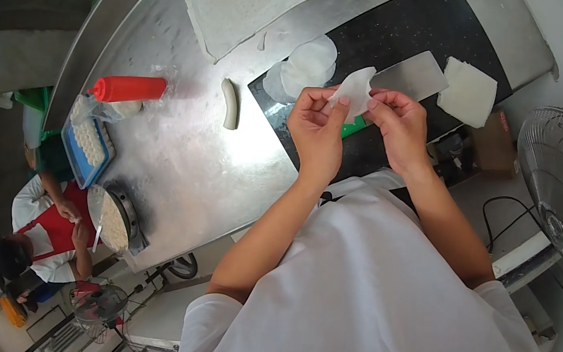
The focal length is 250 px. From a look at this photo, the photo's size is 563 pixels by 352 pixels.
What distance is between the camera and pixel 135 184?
77.9cm

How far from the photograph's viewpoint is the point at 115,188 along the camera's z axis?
82.0 cm

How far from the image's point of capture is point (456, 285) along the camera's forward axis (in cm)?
18.8

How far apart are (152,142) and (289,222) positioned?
0.58 metres

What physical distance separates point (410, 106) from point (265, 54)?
0.37m

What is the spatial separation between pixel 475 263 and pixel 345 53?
18.01 inches

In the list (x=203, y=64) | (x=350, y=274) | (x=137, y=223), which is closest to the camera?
(x=350, y=274)

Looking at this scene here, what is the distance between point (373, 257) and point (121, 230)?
890 millimetres

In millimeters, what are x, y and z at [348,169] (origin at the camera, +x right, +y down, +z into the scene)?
(142, -15, 517)

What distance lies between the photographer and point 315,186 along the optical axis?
1.053ft

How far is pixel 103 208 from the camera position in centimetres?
79.4

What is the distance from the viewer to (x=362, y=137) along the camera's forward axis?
1.665 feet

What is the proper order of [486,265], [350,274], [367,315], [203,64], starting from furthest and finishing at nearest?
[203,64] > [486,265] > [350,274] > [367,315]

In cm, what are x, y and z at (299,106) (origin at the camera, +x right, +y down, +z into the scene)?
(2.1, -8.8, 30.4)

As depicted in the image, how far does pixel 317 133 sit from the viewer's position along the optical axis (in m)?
0.30

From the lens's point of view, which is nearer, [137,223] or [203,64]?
[203,64]

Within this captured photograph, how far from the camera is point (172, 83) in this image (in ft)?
2.02

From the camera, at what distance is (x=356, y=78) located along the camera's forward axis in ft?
0.96

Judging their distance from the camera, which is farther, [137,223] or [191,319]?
[137,223]

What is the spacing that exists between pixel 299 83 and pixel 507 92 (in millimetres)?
491

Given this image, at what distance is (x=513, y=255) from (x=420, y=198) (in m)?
0.58

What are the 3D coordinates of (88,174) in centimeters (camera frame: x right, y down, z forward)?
(-76.9, 0.4, 76.1)

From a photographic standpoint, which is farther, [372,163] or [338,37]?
[372,163]
